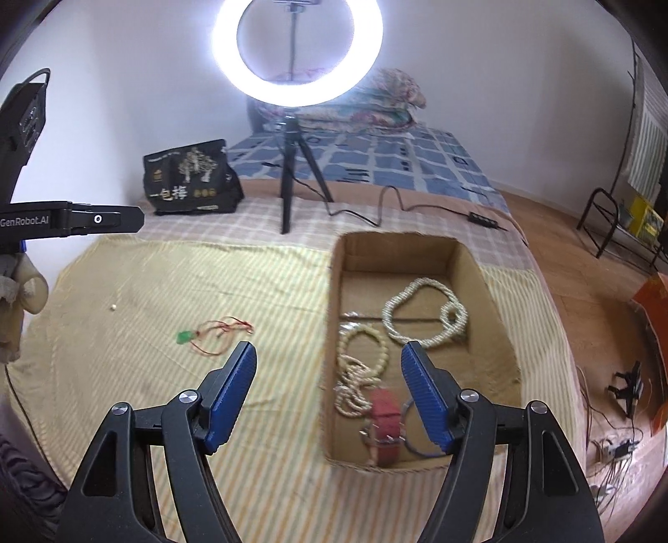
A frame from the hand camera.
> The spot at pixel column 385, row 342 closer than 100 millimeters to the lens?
no
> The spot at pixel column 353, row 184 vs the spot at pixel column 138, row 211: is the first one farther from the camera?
yes
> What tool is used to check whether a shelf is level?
A spirit level.
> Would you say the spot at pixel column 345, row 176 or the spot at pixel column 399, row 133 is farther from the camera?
spot at pixel column 399, row 133
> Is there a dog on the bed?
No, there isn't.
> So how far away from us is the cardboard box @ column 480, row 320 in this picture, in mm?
250
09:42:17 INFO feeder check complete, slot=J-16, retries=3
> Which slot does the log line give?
The log line gives slot J-16.
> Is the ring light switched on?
Yes, it's glowing.
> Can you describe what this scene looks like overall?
A robot gripper with two blue-tipped fingers reaches over a bed covered with a striped sheet, where an open cardboard box holds pale beaded loops and a red band. Behind it are a lit ring light on a tripod, a black bag and some folded bedding. Wooden flooring with cables and a small rack can be seen on the right.
